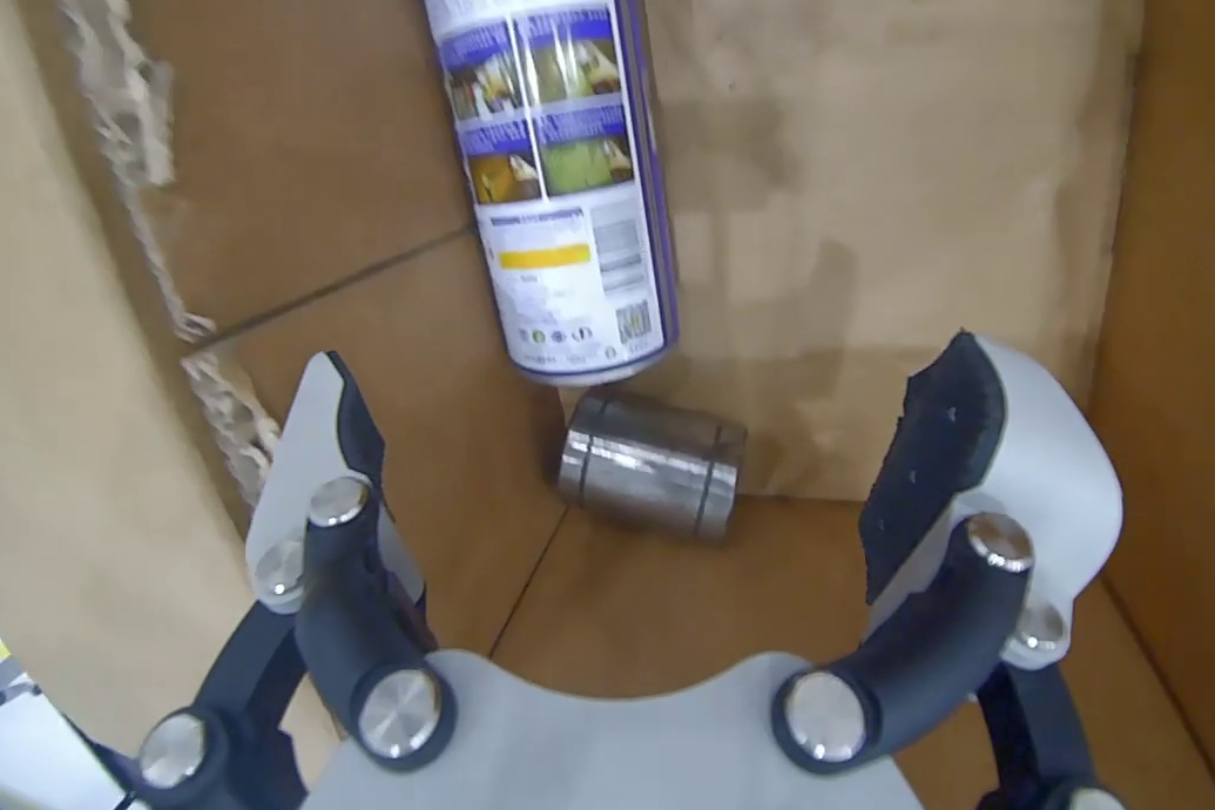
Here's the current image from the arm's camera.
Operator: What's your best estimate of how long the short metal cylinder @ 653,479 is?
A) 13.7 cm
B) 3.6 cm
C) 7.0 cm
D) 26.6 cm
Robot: C
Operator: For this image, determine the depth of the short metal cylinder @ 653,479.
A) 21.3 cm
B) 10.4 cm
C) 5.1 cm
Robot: A
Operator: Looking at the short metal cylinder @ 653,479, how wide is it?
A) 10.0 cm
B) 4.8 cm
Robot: B
